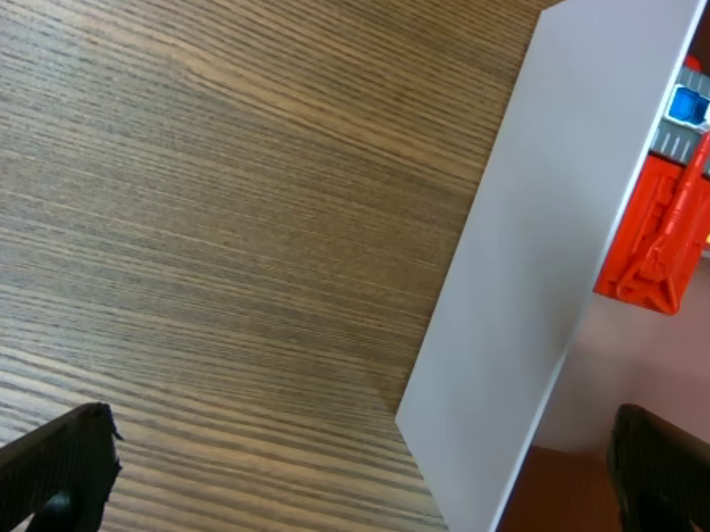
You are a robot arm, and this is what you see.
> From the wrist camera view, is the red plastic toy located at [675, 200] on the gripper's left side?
no
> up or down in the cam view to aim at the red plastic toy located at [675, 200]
up
